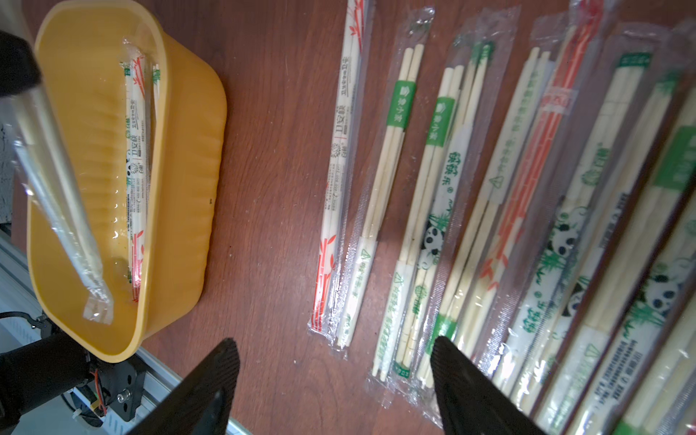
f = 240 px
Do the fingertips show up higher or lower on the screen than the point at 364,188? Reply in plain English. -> In the image, the fingertips appear lower than the point at 364,188.
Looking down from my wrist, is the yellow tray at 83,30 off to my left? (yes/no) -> yes
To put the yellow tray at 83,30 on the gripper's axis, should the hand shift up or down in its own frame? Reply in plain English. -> For pointing at the yellow tray at 83,30, the required vertical shift in the gripper's own frame is up.
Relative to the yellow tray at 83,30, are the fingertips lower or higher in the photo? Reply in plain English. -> In the photo, the fingertips appear lower than the yellow tray at 83,30.
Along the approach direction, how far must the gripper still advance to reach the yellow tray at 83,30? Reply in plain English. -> In the gripper's forward direction, the gap from the tips to the yellow tray at 83,30 measures 18 cm.
